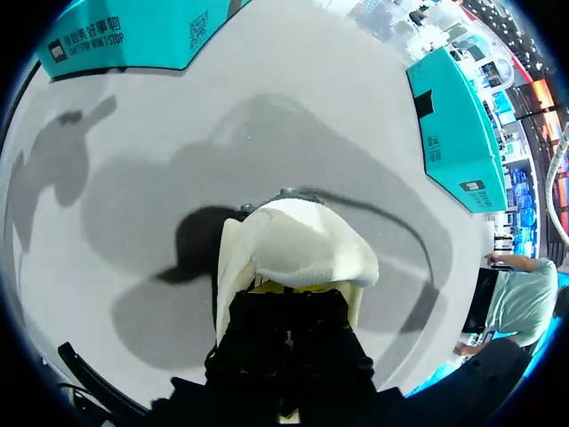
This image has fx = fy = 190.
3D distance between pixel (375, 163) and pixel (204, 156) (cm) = 20
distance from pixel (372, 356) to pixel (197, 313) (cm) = 26
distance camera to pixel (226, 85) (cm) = 17
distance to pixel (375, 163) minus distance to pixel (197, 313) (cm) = 9
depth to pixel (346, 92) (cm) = 22
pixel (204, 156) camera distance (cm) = 16
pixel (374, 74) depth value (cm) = 26
